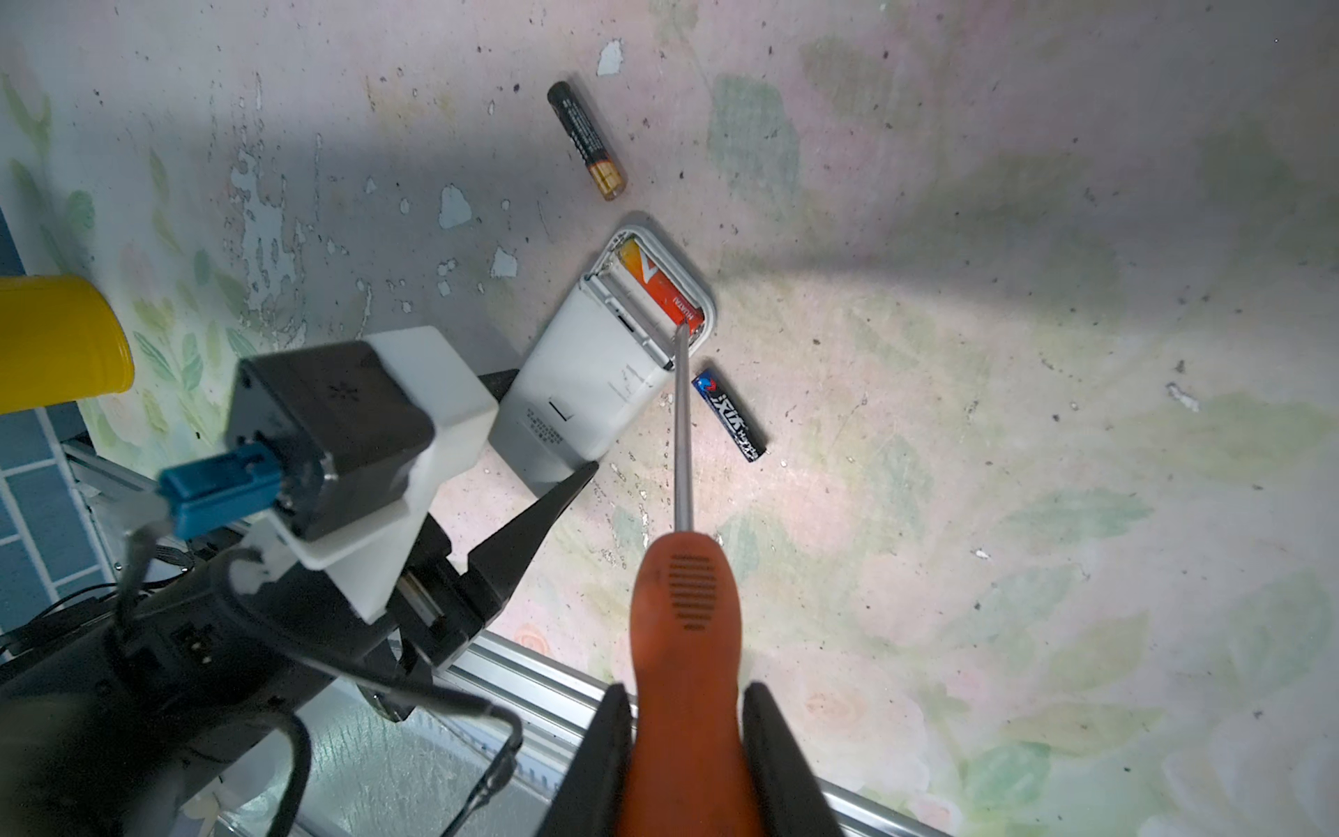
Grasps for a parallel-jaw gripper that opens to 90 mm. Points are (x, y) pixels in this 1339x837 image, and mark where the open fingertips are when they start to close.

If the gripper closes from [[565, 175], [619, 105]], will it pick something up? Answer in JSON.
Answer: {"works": true}

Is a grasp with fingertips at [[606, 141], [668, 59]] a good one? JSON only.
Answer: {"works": false, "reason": "finger_hits_object"}

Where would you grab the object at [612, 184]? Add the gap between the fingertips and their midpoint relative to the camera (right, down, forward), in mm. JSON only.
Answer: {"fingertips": [[566, 179], [618, 98]], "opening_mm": 37, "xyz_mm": [-37, -114, 193]}

